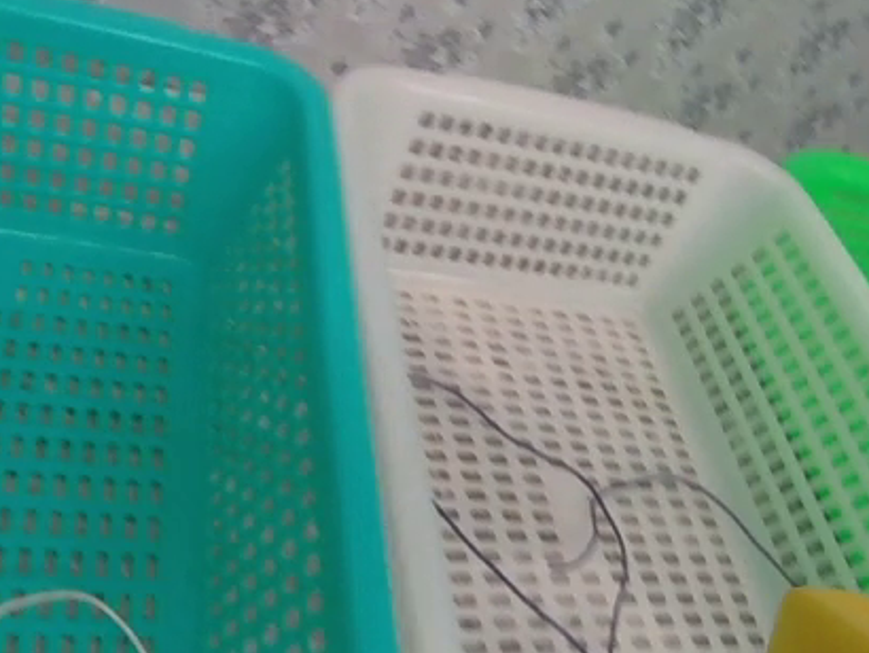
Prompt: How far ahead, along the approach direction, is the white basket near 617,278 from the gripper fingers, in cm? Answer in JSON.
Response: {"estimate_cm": 37.4}

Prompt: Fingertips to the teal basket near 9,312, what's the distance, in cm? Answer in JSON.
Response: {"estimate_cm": 30.0}

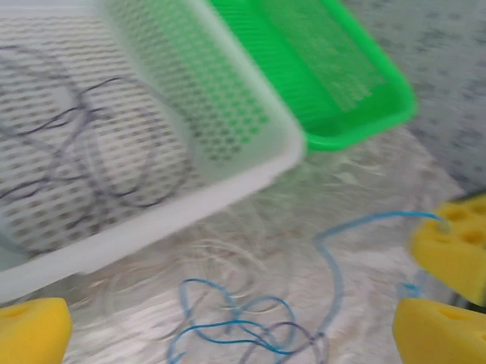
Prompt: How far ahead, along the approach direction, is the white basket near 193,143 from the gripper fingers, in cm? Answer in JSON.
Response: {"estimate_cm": 26.3}

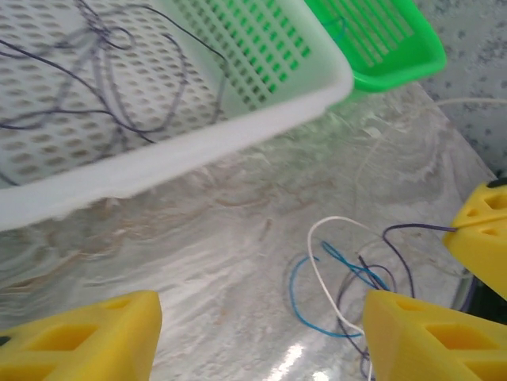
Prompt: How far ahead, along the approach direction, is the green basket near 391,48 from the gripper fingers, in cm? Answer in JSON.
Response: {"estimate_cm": 40.6}

